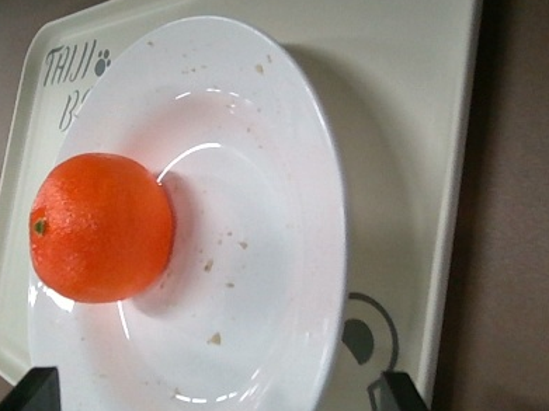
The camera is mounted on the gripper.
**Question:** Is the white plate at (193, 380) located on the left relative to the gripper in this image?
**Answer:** Yep.

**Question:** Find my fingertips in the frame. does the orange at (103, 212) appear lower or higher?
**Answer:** The orange at (103, 212) is higher in the frame.

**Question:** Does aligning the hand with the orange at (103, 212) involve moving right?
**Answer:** Nope.

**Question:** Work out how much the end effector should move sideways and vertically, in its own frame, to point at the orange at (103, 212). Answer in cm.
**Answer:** Aligning the claw with the orange at (103, 212) in the tool frame takes 6.0cm left and 3.8cm up.

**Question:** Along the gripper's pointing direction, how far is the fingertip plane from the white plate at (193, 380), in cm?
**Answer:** In the pointing direction, the distance still to close between the jaws and the white plate at (193, 380) is 8.7cm.

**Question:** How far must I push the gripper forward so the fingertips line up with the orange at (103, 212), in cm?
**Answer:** In the pointing direction, the distance still to close between the jaws and the orange at (103, 212) is 9.0cm.

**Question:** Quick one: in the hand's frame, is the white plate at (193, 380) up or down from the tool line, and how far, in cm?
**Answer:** In the gripper frame, the vertical correction needed to align with the white plate at (193, 380) is 4.2cm down.

